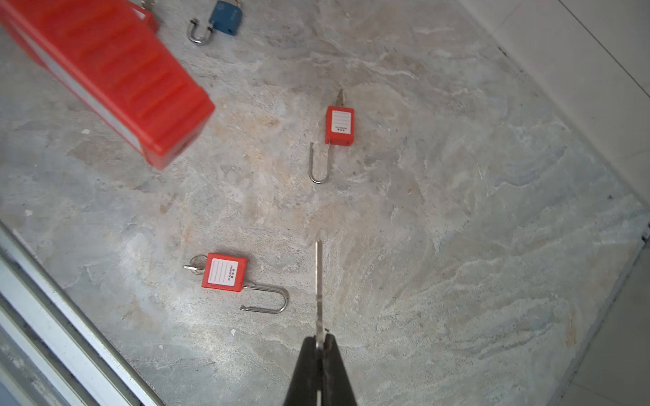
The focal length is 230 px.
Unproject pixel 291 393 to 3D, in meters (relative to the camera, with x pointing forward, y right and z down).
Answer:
(0.061, -0.009, 0.049)

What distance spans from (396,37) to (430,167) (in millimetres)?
216

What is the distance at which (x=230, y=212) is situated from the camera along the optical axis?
1.000ft

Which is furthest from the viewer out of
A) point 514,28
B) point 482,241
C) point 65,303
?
point 514,28

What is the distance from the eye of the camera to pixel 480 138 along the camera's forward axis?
40.7cm

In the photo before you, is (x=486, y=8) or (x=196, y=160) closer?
(x=196, y=160)

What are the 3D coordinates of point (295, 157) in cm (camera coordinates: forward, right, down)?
(33.8, -4.4, -6.0)

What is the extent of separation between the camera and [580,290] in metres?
0.385

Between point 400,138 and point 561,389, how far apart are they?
0.434m

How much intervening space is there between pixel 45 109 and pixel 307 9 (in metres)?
0.387

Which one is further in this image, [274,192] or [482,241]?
[482,241]

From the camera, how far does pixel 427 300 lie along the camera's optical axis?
33.3 centimetres

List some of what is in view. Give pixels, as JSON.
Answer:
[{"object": "key", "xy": [318, 282]}]

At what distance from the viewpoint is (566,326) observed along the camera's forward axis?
1.205ft

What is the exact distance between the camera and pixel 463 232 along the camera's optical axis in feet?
1.198

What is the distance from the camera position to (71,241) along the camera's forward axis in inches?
10.32

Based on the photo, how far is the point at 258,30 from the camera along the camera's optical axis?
14.46 inches

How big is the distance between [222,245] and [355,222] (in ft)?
0.602
